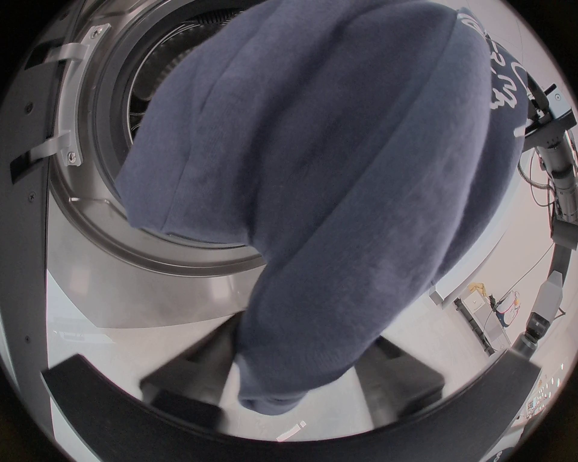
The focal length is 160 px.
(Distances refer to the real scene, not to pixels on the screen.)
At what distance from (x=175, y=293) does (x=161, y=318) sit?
0.124m

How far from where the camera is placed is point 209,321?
0.362 meters

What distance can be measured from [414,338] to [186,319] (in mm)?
1096

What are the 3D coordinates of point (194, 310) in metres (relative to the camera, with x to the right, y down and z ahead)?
(-0.215, 0.184, 0.298)

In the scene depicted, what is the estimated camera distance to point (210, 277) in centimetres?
25.0

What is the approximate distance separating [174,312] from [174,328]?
0.295 ft

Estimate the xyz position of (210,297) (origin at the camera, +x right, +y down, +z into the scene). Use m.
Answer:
(-0.163, 0.140, 0.292)

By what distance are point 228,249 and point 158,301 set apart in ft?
0.595

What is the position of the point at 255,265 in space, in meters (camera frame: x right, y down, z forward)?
(-0.064, 0.067, 0.291)

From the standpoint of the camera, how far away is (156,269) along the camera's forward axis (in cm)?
18.1

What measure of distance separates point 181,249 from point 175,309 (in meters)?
0.182

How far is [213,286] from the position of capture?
273 millimetres

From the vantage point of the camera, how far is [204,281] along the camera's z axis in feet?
0.817

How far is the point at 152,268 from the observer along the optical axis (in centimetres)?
17.6

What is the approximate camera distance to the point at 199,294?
0.875ft

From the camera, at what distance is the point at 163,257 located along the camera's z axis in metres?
0.183

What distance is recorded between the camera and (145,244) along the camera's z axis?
15.6 cm
